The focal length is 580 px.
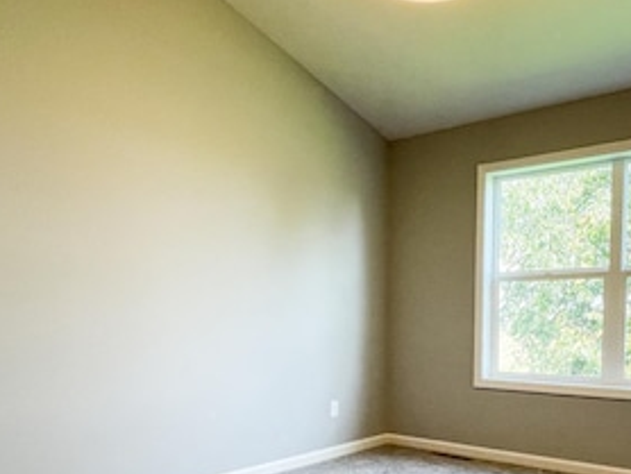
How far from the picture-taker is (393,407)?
14.5 feet

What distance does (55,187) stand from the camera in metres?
3.00

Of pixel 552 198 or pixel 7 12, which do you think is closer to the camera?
pixel 7 12

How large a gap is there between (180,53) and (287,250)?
47.9 inches

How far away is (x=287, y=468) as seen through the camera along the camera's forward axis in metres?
3.66

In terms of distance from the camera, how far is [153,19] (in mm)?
3442

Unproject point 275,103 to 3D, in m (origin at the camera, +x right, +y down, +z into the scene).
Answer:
(-0.19, -0.78, 3.97)

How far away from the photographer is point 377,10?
346 centimetres

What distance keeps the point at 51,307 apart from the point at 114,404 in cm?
55

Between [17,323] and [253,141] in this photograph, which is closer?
[17,323]

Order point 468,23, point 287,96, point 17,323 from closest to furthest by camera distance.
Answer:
point 17,323 → point 468,23 → point 287,96

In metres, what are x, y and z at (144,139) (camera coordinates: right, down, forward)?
(-0.82, -0.44, 3.31)

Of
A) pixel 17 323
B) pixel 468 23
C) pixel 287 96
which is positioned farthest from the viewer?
pixel 287 96

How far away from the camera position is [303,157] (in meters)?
4.08

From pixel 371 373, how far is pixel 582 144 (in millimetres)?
2184

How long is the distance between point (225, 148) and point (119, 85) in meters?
0.63

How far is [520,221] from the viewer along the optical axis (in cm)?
400

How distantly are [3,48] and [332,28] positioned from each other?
1669 millimetres

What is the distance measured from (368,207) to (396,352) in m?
1.13

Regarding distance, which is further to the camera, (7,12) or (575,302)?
(575,302)

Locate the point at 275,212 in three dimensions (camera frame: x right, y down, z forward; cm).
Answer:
(-21, -12, 387)

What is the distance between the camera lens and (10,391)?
8.95 ft

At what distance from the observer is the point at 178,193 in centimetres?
341
